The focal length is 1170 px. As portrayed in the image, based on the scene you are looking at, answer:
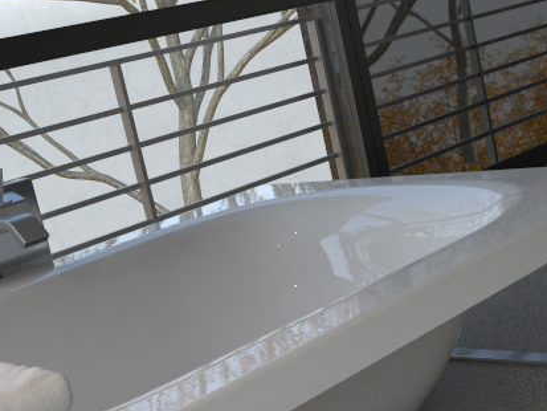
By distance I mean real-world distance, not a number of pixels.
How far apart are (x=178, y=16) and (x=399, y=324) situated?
7.85ft

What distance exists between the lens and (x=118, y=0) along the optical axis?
17.4 meters

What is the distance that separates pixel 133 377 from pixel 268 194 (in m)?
0.74

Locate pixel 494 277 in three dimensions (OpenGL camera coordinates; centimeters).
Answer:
(41, -13, -215)

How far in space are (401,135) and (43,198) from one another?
1.62 metres

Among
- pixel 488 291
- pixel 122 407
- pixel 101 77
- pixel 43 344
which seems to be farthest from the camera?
pixel 101 77

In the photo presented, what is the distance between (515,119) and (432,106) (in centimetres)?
38

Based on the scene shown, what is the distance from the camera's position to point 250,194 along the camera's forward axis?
11.2 feet

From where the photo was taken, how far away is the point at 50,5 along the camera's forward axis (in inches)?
212

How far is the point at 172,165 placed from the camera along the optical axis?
576 centimetres

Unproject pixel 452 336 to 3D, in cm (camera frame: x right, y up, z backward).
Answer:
(38, -28, -249)

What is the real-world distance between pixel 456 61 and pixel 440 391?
5.90ft

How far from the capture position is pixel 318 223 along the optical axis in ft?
10.3

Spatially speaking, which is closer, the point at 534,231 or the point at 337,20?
the point at 534,231

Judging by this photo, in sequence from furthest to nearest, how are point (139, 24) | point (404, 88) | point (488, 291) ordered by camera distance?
point (404, 88), point (139, 24), point (488, 291)

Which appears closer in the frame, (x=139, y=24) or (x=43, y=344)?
(x=43, y=344)

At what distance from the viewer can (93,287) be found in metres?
2.91

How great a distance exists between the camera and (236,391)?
5.59ft

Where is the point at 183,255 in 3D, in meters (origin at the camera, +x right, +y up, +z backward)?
(-0.23, -0.13, -3.09)

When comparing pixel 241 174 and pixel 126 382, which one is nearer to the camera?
pixel 126 382

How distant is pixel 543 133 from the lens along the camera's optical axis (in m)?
4.20

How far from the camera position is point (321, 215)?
3130 millimetres

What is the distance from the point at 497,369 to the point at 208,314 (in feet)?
2.49
